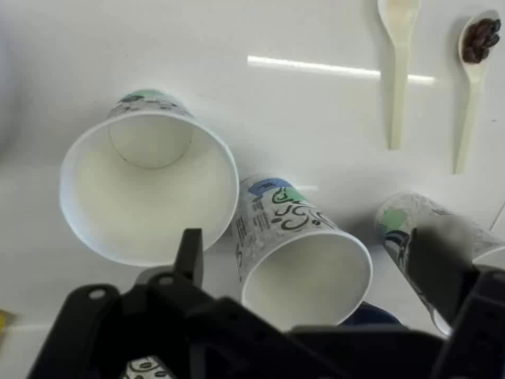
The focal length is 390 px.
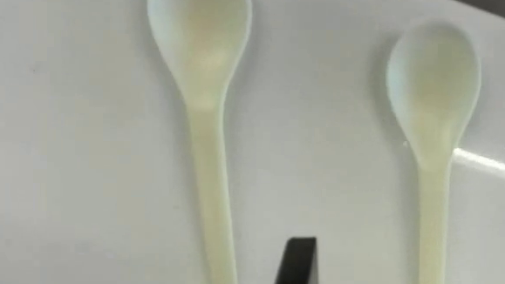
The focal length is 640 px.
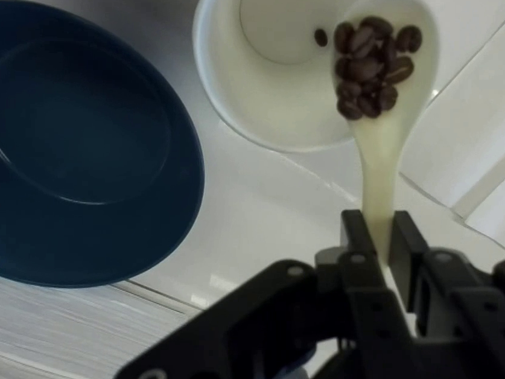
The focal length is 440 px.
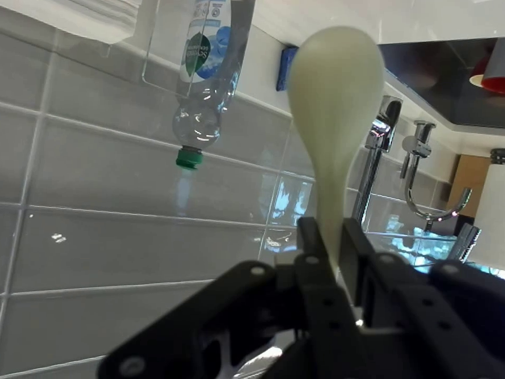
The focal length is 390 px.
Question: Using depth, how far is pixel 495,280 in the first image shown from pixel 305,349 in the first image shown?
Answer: About 7.3 cm

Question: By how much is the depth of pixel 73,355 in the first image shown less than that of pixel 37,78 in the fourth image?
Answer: 34.0 cm

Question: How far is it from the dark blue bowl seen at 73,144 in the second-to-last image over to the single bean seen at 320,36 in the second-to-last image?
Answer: About 18.6 cm

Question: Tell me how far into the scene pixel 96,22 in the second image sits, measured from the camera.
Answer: About 25.5 cm

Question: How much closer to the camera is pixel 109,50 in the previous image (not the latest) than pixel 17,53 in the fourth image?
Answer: 11.9 cm

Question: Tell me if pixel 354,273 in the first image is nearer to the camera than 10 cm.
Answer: No

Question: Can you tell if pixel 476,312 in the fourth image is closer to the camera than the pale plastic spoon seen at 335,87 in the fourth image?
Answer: Yes

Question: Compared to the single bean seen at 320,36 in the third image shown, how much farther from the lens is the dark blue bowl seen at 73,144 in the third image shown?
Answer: About 5.2 cm

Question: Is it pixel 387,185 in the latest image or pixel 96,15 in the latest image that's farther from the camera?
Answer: Pixel 387,185 in the latest image

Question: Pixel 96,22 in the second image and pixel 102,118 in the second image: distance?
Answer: About 3.6 cm

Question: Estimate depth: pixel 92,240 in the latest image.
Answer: About 49.7 cm

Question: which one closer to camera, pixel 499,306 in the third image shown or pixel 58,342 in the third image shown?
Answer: Pixel 499,306 in the third image shown

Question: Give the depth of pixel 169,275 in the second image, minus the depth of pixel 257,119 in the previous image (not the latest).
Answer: 6.6 cm

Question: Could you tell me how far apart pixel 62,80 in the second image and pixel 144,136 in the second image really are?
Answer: About 3.6 cm

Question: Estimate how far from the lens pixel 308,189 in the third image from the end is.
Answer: About 26.1 cm

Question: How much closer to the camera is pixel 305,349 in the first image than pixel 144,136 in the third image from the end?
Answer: 18.4 cm

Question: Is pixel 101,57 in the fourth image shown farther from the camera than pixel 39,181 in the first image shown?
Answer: Yes

